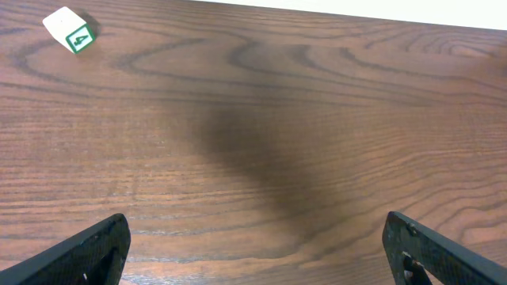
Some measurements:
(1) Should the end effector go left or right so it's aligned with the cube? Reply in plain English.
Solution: Left, as far as I can tell.
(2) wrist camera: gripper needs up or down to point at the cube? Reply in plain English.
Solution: Move up in the image.
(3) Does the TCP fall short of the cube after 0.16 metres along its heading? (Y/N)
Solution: Y
